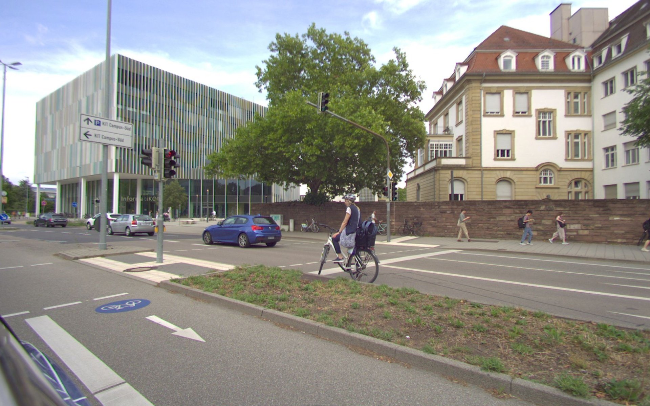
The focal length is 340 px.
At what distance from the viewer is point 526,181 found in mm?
33465

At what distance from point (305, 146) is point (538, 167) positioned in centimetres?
2573

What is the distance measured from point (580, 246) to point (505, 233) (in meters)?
3.94

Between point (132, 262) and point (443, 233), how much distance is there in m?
17.5

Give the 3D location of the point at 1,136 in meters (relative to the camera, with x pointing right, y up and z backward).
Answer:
(-27.87, 5.54, -29.57)

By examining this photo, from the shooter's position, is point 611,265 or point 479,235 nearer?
point 611,265

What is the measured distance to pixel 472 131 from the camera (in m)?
33.9

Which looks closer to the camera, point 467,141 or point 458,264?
point 458,264

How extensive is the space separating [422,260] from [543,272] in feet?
11.0

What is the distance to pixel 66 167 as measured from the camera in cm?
7058

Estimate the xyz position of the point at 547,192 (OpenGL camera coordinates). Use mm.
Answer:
(22485, 882, -33353)

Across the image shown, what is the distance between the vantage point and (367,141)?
19.4 metres

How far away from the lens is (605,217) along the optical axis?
56.3 ft

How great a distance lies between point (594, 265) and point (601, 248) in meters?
6.09

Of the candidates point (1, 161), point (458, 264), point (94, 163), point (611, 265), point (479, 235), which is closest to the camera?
point (458, 264)

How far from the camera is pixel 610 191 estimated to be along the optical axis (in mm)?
31381

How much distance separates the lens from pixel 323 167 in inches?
880

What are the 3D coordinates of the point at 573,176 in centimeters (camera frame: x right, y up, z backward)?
(2496, 244, -3329)

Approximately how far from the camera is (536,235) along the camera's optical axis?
18.7m

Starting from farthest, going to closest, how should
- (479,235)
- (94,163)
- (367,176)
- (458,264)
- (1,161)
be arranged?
(94,163), (1,161), (367,176), (479,235), (458,264)

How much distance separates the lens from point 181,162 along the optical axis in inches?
2668

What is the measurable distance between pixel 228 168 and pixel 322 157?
7424mm

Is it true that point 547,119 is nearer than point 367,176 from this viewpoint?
No
